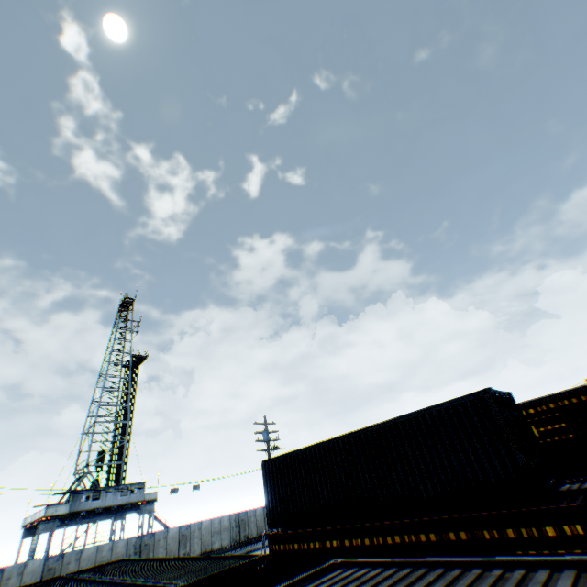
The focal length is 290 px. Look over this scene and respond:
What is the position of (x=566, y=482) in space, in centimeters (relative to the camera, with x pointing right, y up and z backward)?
(961, -667, -1034)

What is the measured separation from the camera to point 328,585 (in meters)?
5.17

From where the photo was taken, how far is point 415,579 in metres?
4.62

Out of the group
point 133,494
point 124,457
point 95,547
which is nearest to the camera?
point 95,547

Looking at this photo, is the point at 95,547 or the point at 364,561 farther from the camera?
the point at 95,547

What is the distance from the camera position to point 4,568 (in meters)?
22.1

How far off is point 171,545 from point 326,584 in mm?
33983

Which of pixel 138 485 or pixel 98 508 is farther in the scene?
pixel 138 485

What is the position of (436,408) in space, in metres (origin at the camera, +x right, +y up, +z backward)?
(5.10, -4.12, -10.50)

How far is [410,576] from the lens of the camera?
15.6ft

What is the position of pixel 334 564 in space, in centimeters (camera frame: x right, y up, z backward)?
(85, -563, -609)

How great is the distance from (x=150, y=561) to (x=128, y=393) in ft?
112

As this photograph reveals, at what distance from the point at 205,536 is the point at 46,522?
15237mm

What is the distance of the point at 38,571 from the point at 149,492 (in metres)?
11.9

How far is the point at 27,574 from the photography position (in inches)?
892

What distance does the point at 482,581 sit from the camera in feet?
13.2

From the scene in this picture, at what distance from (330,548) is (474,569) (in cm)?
814

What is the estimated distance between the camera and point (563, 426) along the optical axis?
534 inches

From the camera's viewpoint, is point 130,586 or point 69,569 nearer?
point 130,586

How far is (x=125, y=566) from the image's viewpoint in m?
12.8

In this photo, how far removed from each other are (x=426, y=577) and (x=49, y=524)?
3878 cm

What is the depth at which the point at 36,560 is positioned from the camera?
23.3 m

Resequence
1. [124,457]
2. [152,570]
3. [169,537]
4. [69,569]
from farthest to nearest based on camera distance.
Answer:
1. [124,457]
2. [169,537]
3. [69,569]
4. [152,570]
